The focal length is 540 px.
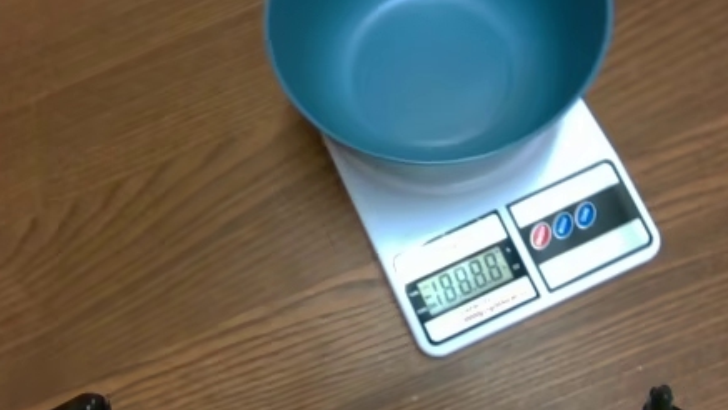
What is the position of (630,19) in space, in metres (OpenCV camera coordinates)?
(0.180, -0.125, 0.365)

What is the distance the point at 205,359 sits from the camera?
0.327 m

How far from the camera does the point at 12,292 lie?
357mm

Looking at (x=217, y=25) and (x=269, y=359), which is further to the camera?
(x=217, y=25)

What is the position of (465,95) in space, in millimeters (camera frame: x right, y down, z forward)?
(60, -64, 323)

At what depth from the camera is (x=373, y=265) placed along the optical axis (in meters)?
0.332

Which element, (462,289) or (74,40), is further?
(74,40)

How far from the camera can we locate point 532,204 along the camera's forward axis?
0.311m

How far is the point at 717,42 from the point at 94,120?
1.402ft

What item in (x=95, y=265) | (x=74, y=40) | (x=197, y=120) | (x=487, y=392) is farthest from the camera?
(x=74, y=40)

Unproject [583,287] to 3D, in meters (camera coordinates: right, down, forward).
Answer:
(0.125, 0.047, 0.301)

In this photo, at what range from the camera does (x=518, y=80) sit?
1.044 feet

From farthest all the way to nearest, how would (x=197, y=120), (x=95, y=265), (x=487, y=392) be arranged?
(x=197, y=120) → (x=95, y=265) → (x=487, y=392)

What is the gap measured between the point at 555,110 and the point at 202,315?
0.237 metres

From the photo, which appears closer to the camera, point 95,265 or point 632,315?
point 632,315

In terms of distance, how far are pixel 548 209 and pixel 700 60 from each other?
15.3 cm

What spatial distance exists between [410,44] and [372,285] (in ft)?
0.487

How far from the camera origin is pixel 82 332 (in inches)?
13.47

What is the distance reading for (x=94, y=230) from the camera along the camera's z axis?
1.191ft

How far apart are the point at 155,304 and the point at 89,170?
110mm

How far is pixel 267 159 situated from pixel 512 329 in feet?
0.623

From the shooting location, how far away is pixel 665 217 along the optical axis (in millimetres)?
320

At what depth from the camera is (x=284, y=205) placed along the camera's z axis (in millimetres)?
352
